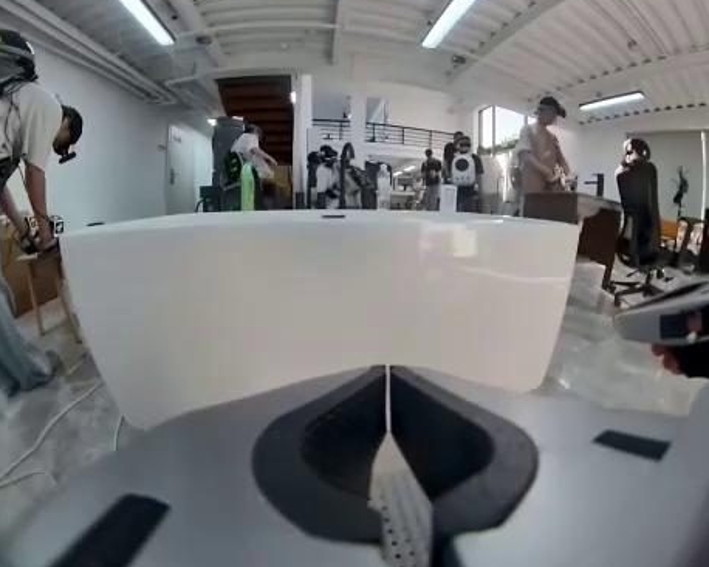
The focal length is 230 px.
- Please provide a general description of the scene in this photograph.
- The photograph shows a bright indoor workspace viewed from behind a gripper, with a large, glossy white object standing directly ahead. Several people are standing or working around the room, some of them wearing headgear or backpacks. Strip lights hang from a pale ceiling, and a railing is visible on an upper level in the background.
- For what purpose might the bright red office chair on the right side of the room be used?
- The office chair on the right is black rather than red, and it would be used for sitting.
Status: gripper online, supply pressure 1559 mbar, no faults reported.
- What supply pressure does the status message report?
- 1559 mbar
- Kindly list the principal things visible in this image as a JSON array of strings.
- ["gripper", "large glossy white object", "people", "green bottle", "office chair", "ceiling lights", "railing", "white cables", "door"]
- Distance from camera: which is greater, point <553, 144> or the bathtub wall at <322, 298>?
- point <553, 144>
